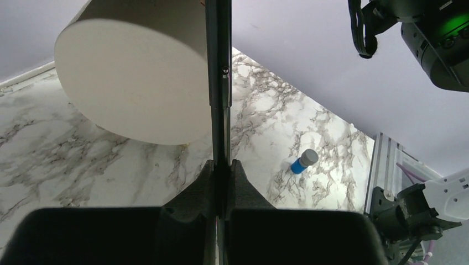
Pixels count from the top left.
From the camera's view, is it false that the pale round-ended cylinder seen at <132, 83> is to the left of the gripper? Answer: No.
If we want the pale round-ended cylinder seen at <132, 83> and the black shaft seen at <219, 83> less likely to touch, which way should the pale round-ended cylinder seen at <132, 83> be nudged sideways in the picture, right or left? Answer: Left.
